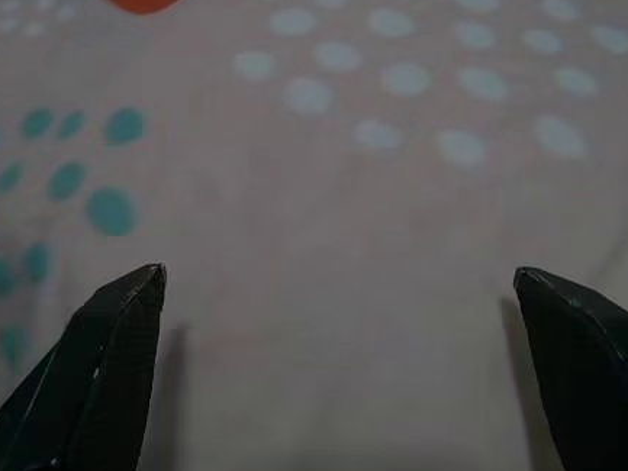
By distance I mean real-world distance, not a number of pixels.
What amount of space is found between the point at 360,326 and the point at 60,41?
14.0 centimetres

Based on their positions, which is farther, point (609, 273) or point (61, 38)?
point (61, 38)

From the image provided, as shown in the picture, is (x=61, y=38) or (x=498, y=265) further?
(x=61, y=38)

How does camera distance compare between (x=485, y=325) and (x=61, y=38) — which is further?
(x=61, y=38)

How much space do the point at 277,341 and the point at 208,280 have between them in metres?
0.023

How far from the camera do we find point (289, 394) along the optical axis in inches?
4.92

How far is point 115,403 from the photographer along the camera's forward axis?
0.267 feet

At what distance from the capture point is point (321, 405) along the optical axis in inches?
4.85

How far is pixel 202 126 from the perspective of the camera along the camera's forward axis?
157 mm

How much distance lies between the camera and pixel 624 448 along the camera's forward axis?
0.078m

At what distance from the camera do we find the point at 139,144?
0.157 metres

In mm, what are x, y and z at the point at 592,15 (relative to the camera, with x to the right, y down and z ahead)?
(85, -68, 179)

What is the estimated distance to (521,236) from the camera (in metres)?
0.136

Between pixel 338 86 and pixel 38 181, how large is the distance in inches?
3.50

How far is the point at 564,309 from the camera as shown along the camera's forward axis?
91mm

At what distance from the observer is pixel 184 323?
0.136 metres

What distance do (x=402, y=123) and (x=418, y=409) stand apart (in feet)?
0.233

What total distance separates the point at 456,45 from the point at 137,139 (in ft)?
0.310

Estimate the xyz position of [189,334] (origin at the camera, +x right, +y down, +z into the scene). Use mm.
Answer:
(-29, 23, 135)

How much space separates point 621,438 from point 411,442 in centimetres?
4.8

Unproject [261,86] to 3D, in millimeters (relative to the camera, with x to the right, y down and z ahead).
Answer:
(-14, -41, 160)
